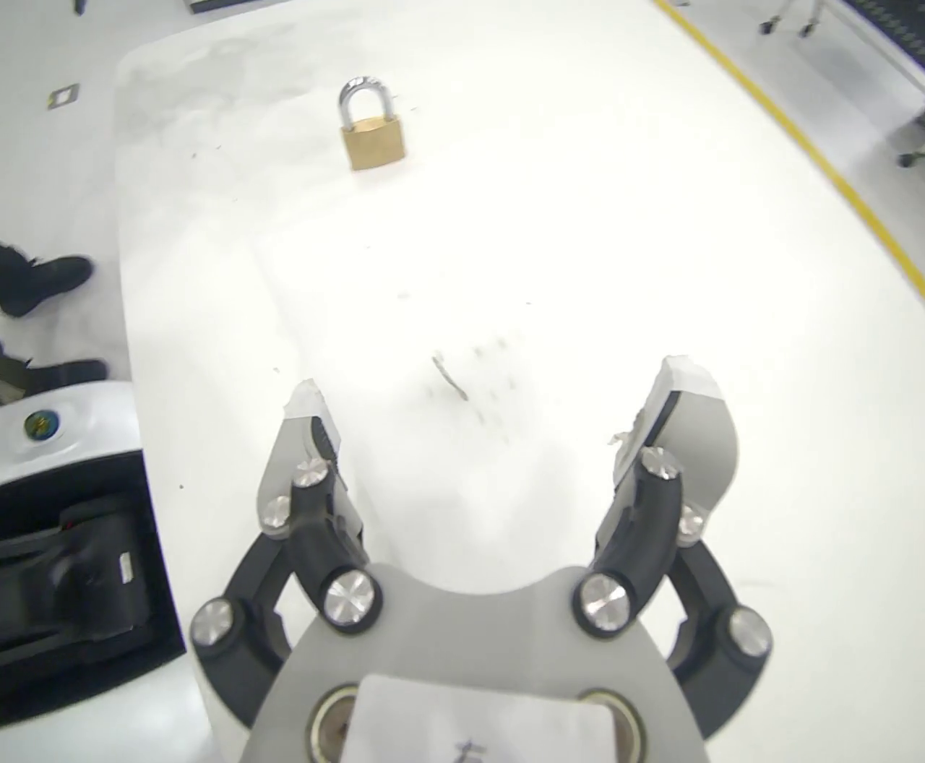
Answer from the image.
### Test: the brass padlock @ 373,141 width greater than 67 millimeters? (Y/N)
N

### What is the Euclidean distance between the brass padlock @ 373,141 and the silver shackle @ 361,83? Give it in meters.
~0.038 meters

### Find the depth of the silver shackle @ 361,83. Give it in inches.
Depth: 9.2 inches.

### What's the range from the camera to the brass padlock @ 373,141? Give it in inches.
Its depth is about 10.1 inches.

